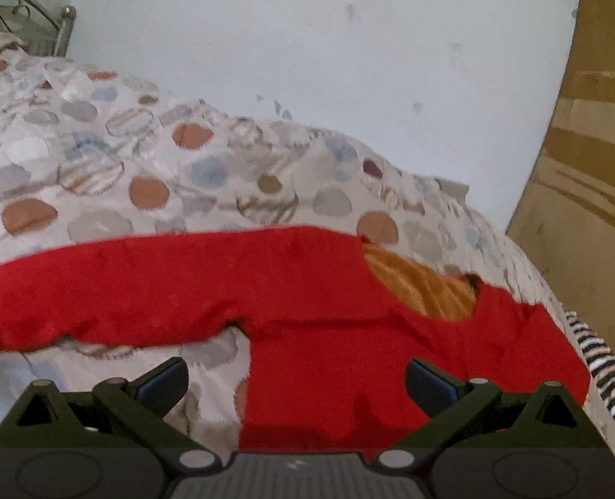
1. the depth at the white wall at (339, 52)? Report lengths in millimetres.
1168 mm.
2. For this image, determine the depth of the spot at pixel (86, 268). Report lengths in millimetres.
228 mm.
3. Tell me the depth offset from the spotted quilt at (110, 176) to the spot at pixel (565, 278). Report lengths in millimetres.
568 mm.
